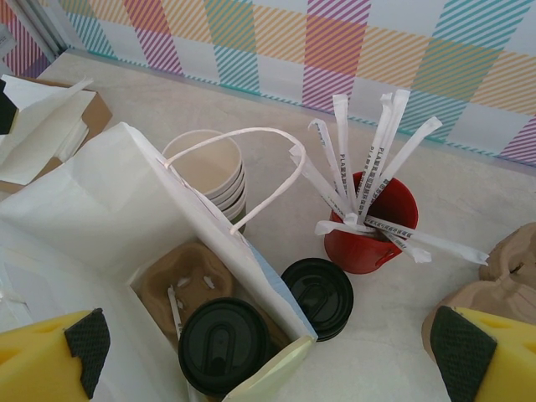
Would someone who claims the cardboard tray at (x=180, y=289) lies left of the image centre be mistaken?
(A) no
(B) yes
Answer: A
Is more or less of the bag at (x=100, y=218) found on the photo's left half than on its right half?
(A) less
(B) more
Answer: B
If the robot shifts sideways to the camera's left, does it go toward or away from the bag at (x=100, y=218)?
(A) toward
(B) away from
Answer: A
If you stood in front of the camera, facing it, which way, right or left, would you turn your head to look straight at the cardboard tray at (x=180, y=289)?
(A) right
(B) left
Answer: A
